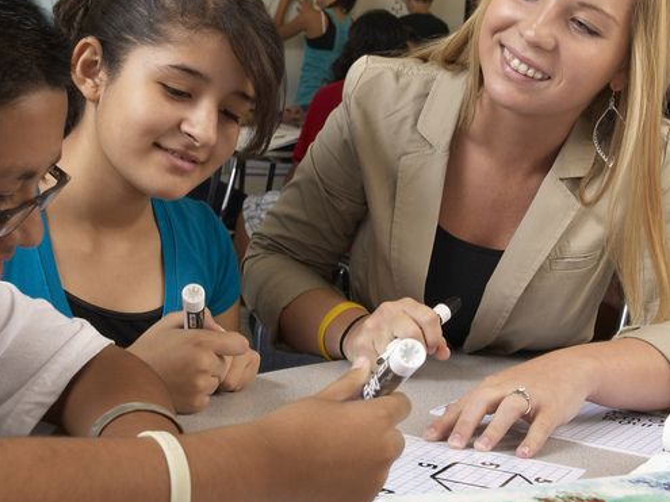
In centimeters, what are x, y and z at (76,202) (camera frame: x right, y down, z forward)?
(-33, -6, 143)

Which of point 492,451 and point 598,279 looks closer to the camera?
point 492,451

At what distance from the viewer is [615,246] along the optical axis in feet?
4.97

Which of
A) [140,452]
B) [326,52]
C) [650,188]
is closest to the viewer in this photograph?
[140,452]

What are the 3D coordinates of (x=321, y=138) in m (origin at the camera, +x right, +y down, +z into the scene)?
(-0.02, -0.17, 1.71)

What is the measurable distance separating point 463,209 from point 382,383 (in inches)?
27.8

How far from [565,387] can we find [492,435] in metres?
0.13

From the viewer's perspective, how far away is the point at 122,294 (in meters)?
1.45

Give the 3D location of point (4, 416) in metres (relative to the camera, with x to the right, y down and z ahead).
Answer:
(-0.30, 0.15, 1.01)

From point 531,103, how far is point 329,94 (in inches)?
75.7

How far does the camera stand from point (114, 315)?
1.42 meters

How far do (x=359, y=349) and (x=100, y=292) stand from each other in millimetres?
354

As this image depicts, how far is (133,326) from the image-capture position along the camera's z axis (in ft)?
4.73

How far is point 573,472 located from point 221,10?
694 millimetres

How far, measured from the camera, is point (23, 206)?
2.65ft

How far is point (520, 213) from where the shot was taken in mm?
1639

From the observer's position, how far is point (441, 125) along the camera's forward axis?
161 centimetres

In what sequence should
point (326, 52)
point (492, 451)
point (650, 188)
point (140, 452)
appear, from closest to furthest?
point (140, 452)
point (492, 451)
point (650, 188)
point (326, 52)

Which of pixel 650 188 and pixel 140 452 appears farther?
pixel 650 188

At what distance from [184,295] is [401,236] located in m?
0.48

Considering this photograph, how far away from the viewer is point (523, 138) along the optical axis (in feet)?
5.39

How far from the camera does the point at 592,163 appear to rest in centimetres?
156

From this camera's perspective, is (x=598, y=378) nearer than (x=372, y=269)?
Yes
